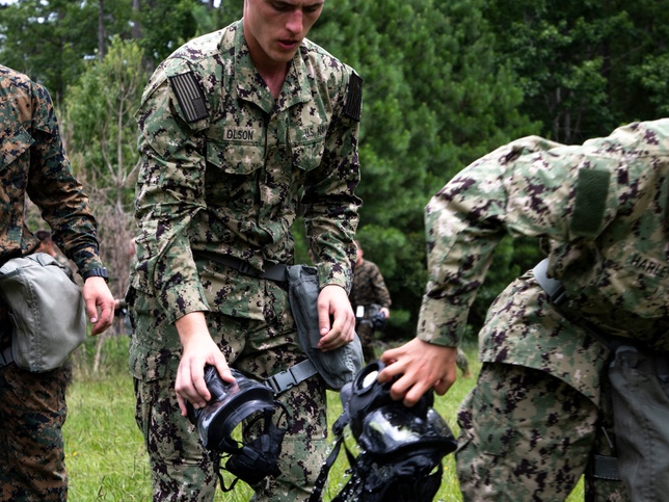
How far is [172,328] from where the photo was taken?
3548mm

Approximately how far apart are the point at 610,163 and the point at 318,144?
3.71 feet

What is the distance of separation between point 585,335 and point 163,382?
1.34 metres

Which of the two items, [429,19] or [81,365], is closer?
[81,365]

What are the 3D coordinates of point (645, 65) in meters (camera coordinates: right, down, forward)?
(8.97, -5.33, 31.84)

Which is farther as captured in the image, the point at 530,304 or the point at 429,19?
the point at 429,19

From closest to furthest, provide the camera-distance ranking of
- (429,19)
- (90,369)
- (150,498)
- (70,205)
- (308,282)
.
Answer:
(308,282) < (70,205) < (150,498) < (90,369) < (429,19)

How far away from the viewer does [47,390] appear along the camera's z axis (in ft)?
13.7

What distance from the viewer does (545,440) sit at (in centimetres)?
317

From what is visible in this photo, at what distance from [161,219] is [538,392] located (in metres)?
1.25

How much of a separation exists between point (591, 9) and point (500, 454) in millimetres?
33144

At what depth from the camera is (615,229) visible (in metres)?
2.97

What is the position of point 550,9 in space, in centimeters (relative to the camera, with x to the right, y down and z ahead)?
(670, -749, 3425)

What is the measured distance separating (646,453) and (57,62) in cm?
3987

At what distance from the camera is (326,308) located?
11.7ft

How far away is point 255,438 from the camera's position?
332 cm

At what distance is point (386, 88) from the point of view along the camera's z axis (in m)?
21.1

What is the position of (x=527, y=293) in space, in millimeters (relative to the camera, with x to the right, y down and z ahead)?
(586, 130, 3338)

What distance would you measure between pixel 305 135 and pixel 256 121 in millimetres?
188

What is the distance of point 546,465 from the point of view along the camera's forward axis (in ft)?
10.4

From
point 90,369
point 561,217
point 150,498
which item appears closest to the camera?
point 561,217

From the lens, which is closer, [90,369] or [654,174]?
[654,174]

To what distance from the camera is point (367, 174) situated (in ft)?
67.2
